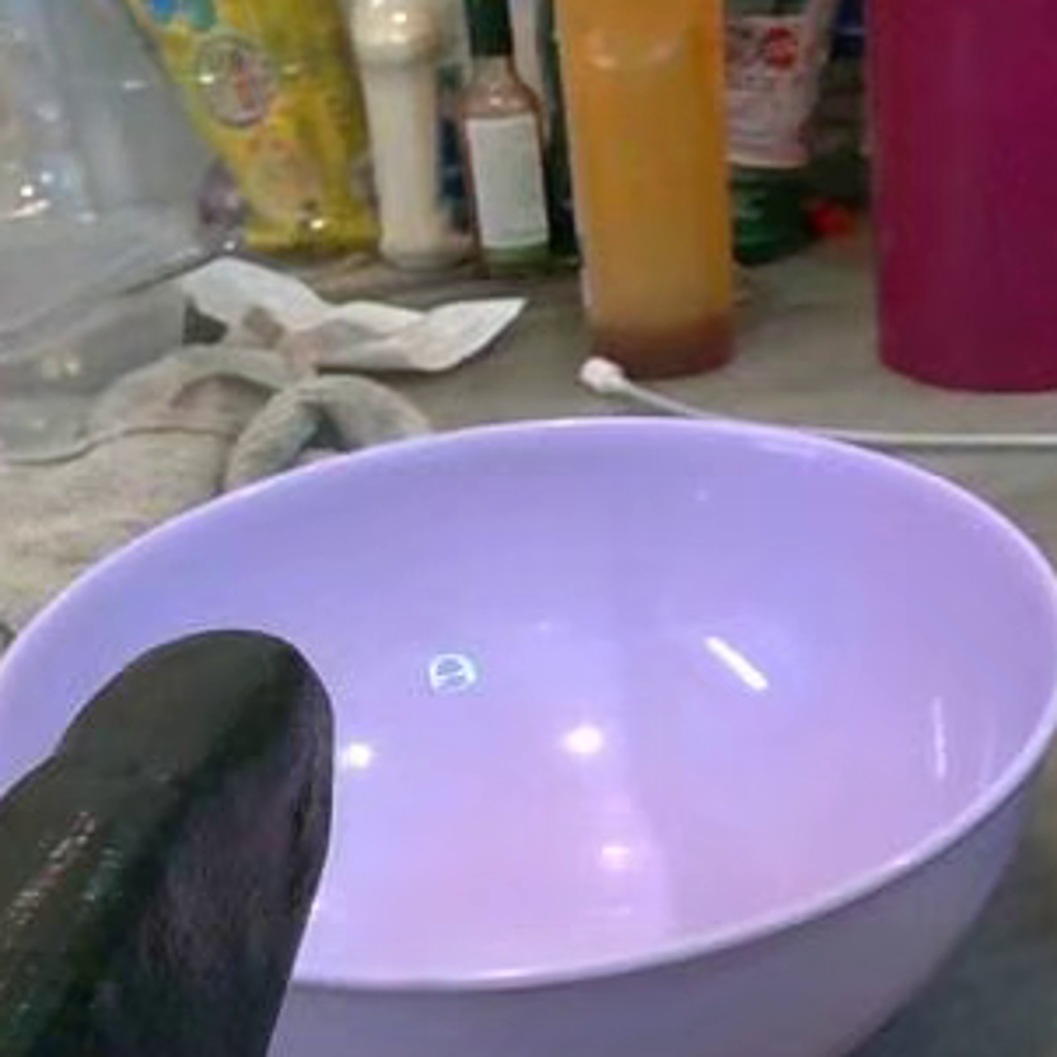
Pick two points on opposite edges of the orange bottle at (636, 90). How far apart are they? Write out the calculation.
Physical size ~ 4.9 cm
Edge pixels: (563, 93), (721, 87)
Size in pixels = sqrt((721 - 563)**2 + (93 - 87)**2) = 158 px
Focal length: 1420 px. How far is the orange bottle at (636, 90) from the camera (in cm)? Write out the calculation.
Depth = focal length * physical size / size in pixels = 1420 * 4.9 / 158 = 44.0 cm
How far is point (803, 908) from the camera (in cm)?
13.9
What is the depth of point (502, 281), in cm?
56.9
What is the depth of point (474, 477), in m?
0.254
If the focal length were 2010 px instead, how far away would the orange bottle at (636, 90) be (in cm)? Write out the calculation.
Depth = focal length * physical size / size in pixels = 2010 * 4.9 / 158 = 62.3 cm
